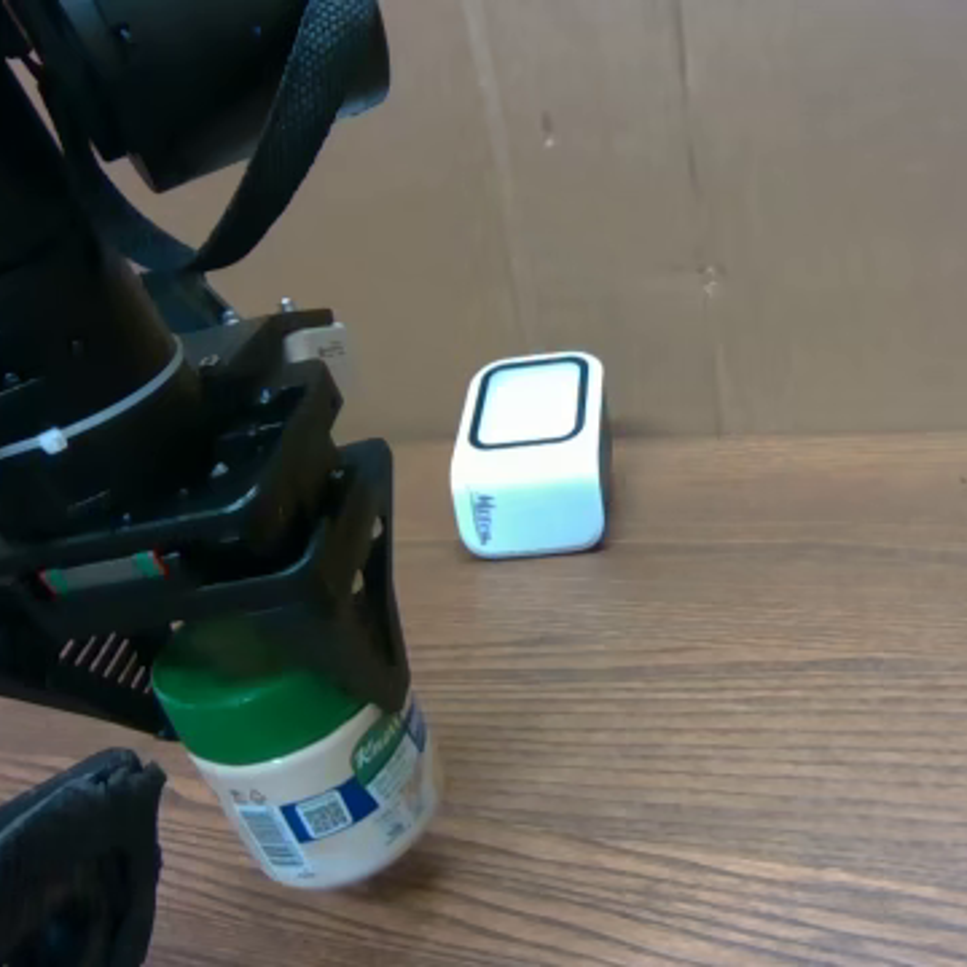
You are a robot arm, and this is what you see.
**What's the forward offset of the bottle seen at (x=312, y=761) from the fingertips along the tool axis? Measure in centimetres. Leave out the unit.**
12

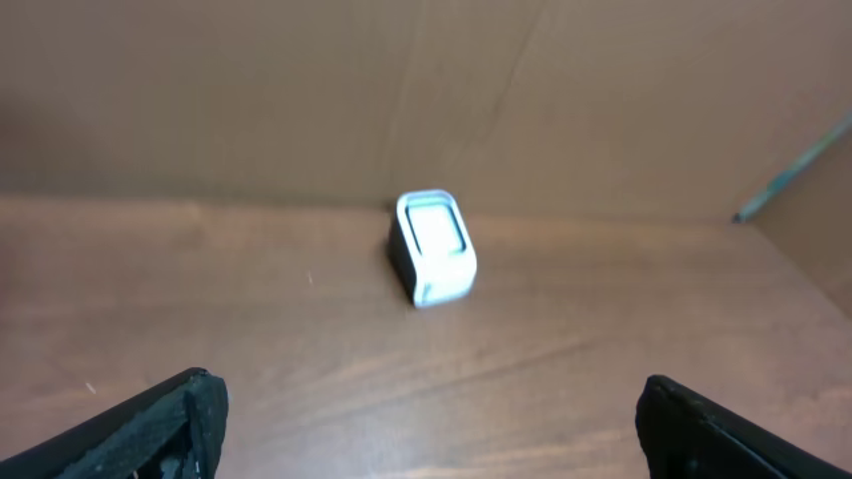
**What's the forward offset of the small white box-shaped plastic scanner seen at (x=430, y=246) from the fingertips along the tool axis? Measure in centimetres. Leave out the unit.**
41

